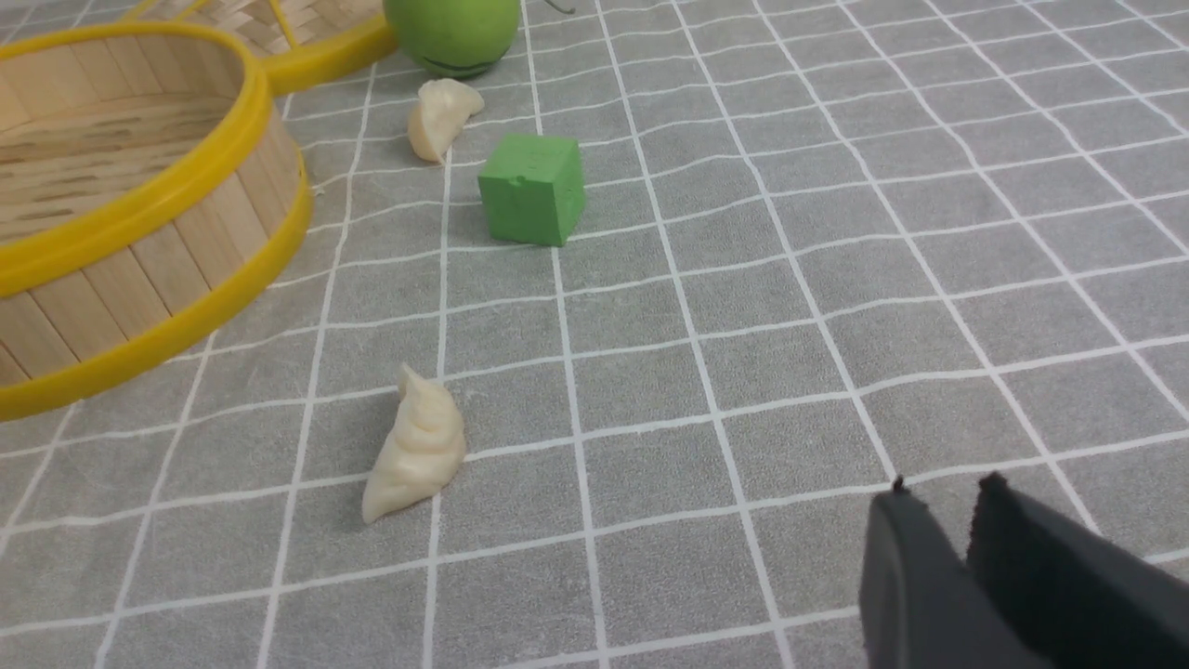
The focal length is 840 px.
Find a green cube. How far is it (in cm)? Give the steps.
Location: (530, 177)
Opposite edges: (527, 243), (536, 135)
Apparent size = sqrt((536 - 527)^2 + (243 - 135)^2) = 108 px
True size: about 4.6 cm
Distance = focal length * true size / apparent size = 840 * 4.6 / 108 = 35.8 cm
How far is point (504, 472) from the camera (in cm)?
28.2
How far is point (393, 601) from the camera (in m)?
0.25
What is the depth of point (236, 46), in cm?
39.8
